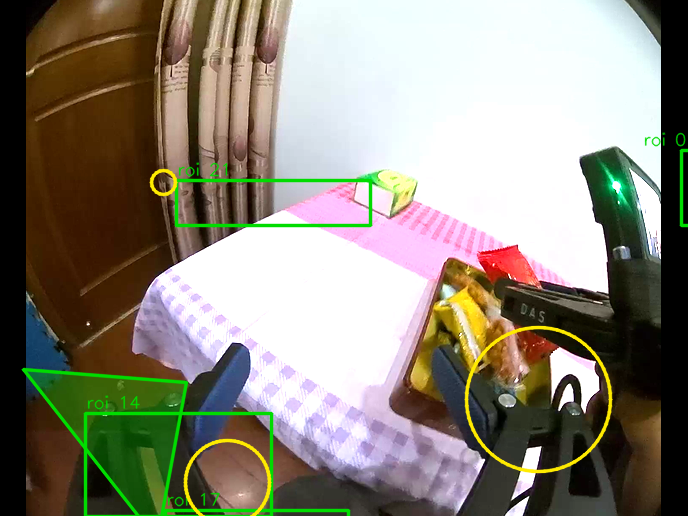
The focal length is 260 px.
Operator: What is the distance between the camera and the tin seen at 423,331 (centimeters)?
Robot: 24.9
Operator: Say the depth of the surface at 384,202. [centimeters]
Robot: 53.7
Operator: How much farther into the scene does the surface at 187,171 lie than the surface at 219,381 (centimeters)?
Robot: 56.5
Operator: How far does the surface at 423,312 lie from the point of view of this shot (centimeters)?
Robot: 34.0
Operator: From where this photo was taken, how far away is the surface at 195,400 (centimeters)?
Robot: 6.5
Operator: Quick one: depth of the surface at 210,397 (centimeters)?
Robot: 6.8
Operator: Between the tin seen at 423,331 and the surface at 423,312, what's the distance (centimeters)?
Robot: 9.5
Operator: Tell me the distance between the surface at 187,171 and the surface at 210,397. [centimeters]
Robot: 77.0
